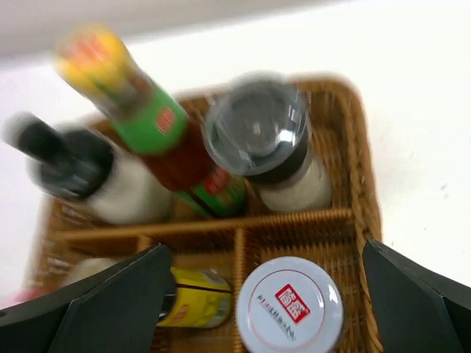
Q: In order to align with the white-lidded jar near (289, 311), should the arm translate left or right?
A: right
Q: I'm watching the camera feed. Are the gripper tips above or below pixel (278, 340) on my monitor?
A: above
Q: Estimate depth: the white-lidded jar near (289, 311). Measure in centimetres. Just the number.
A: 19.2
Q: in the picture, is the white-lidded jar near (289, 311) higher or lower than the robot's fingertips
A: lower
